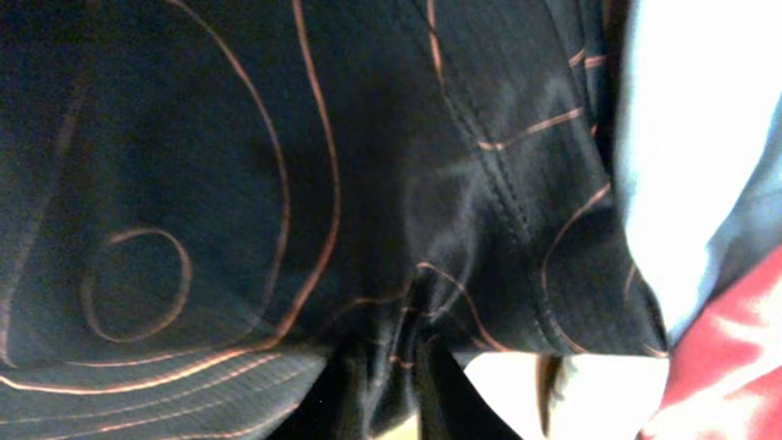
To get the tool pointing straight at the pale blue-grey garment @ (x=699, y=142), which way do I go and by how much? Use a full sentence.
The end effector points straight at the pale blue-grey garment after shifting 5.9 cm to the right and 5.3 cm up.

